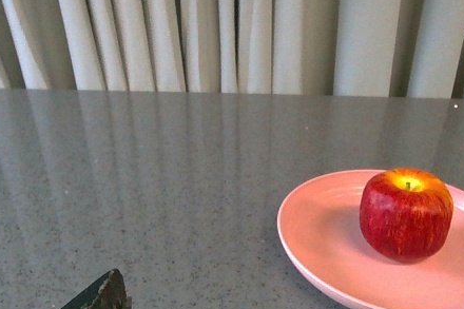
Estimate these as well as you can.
Input: Is the apple less than 30 millimeters wide?
Output: No
Input: In the camera's frame, what displacement brings the apple at pixel 405,214 to where the plate at pixel 343,253 is? Give left/right, up/down and forward/back.
Output: 35 millimeters left, 35 millimeters down and 48 millimeters forward
